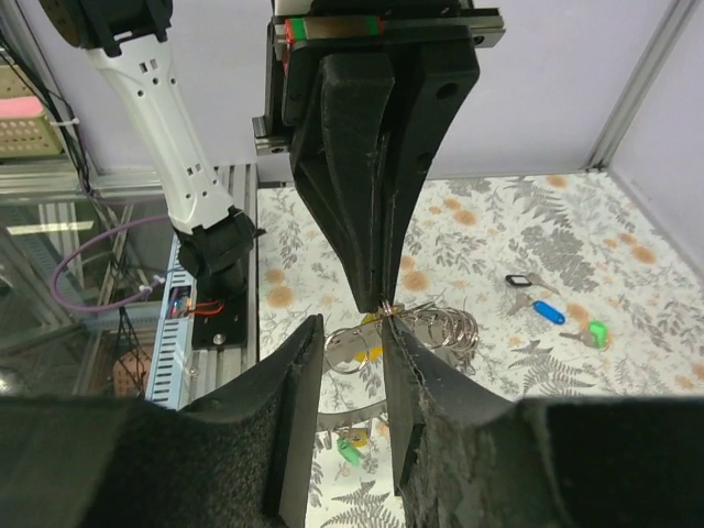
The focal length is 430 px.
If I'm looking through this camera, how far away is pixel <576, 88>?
About 31.7 in.

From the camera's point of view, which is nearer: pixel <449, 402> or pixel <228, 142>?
Pixel <449, 402>.

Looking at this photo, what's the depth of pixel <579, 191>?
About 32.6 in.

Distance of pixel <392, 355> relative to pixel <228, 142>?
About 29.9 in.

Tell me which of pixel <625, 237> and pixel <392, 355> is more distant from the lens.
Pixel <625, 237>.

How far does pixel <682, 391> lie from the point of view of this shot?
About 21.8 in.

